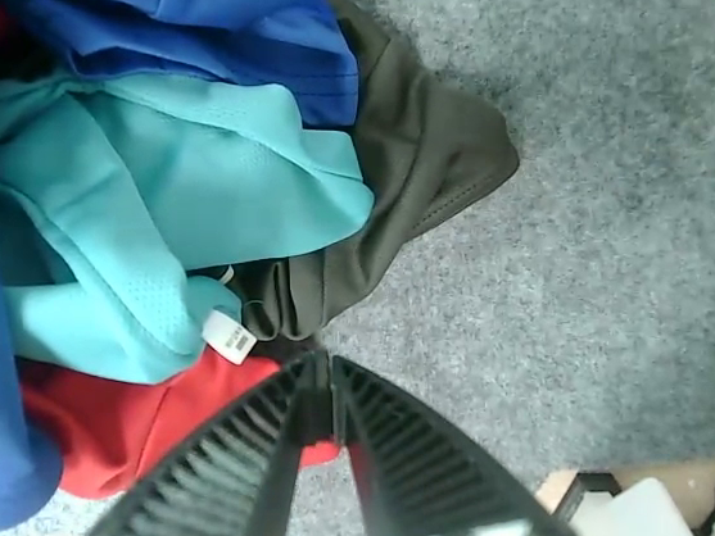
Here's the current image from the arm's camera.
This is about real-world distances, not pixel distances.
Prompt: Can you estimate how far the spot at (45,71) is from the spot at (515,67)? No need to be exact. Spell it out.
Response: Six inches

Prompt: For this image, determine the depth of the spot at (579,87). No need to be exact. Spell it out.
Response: Eight inches

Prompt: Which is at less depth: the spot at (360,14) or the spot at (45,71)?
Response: The spot at (45,71)

